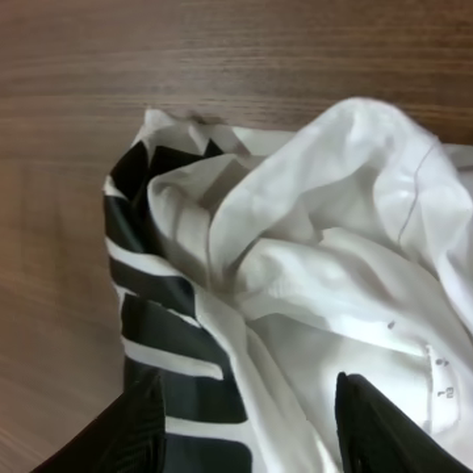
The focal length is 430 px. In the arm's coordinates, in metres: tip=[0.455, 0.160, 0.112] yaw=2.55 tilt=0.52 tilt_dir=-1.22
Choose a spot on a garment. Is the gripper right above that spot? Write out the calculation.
Garment: at (321, 256)
Going straight down, the gripper lands at: (347, 299)
Offset right in the image ~ -0.011 m
Offset up in the image ~ 0.015 m
Image right, in the arm's axes = (cos(yaw), sin(yaw)) = (cos(2.55), sin(2.55)) = (-0.830, 0.558)
Image up, in the arm's axes = (-sin(yaw), cos(yaw)) = (-0.558, -0.830)
Move = offset right * image right + offset up * image up = -0.011 * (-0.830, 0.558) + 0.015 * (-0.558, -0.830) = (0.001, -0.019) m
Goal = tip + move = (0.455, 0.160) + (0.001, -0.019) = (0.456, 0.141) m
Length of the move = sqrt(0.001**2 + (-0.019)**2) = 0.019 m
Lined up (within 0.02 m)? 0.019 < 0.02, so yes
